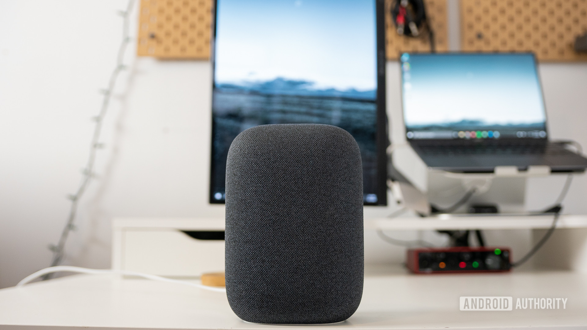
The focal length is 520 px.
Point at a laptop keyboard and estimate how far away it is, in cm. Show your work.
Pixel: (492, 150)
Edges: (420, 149), (568, 151)
Span in pixels = sqrt((568 - 420)^2 + (151 - 149)^2) = 148 px
True span: about 24.7 cm
Distance = focal length * true span / span in pixels = 520 * 24.7 / 148 = 86.8 cm
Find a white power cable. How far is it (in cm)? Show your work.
Pixel: (110, 271)
Edges: (23, 278), (224, 289)
Span in pixels = sqrt((224 - 23)^2 + (289 - 278)^2) = 201 px
True span: about 26.0 cm
Distance = focal length * true span / span in pixels = 520 * 26.0 / 201 = 67.3 cm
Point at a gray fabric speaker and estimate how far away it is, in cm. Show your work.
Pixel: (293, 224)
Edges: (293, 124), (293, 323)
Span in pixels = 323 - 124 = 199 px
True span: about 17.8 cm
Distance = focal length * true span / span in pixels = 520 * 17.8 / 199 = 46.5 cm
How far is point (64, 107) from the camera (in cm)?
110.3
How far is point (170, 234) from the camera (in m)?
0.76
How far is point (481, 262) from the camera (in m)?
0.80
